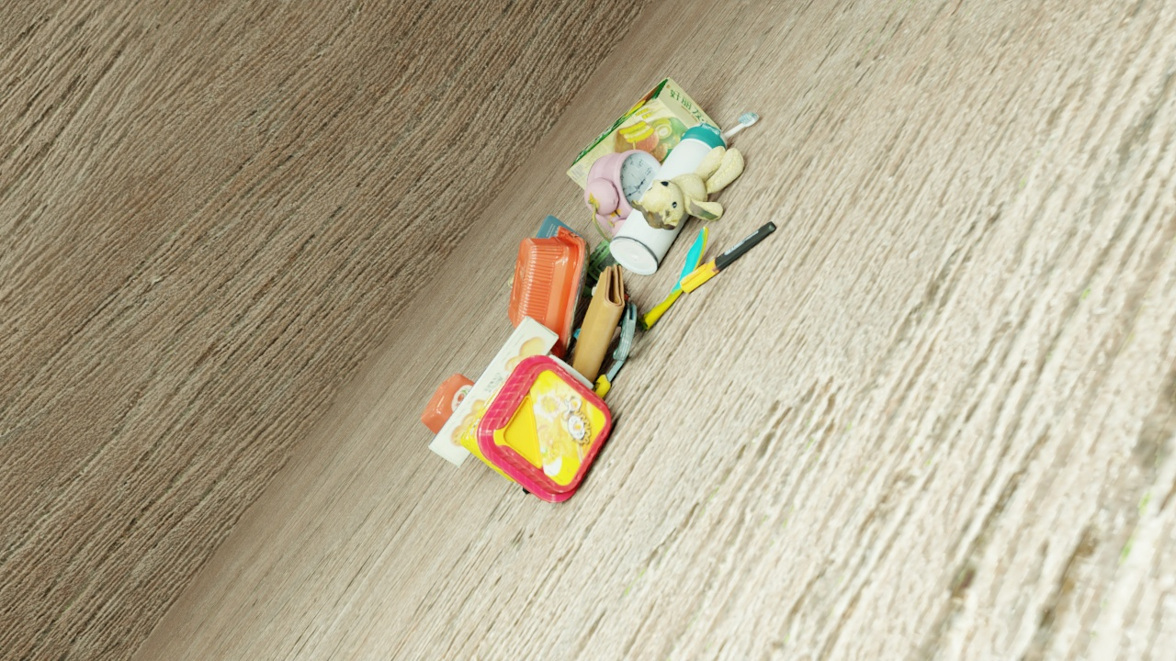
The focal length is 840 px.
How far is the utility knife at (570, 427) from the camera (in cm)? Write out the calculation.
Opposite edges: (551, 368), (572, 494)
Physical span across the view ≈ 13.6 cm
Span in pixels = √((572 − 551)² + (494 − 368)²) = 128 px
Distance from the camera = focal length × physical span ÷ span in pixels = 840 × 13.6 ÷ 128 = 89.2 cm
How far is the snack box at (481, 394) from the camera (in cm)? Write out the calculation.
Opposite edges: (543, 326), (443, 458)
Physical span across the view ≈ 19.4 cm
Span in pixels = √((543 − 443)² + (458 − 326)²) = 166 px
Distance from the camera = focal length × physical span ÷ span in pixels = 840 × 19.4 ÷ 166 = 98.2 cm
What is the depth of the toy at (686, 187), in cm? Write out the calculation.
Opposite edges: (635, 210), (741, 153)
Physical span across the view ≈ 14.2 cm
Span in pixels = √((741 − 635)² + (210 − 153)²) = 120 px
Distance from the camera = focal length × physical span ÷ span in pixels = 840 × 14.2 ÷ 120 = 99.4 cm
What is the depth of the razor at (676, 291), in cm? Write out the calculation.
Opposite edges: (709, 230), (639, 330)
Physical span across the view ≈ 13.2 cm
Span in pixels = √((709 − 639)² + (330 − 230)²) = 122 px
Distance from the camera = focal length × physical span ÷ span in pixels = 840 × 13.2 ÷ 122 = 90.9 cm
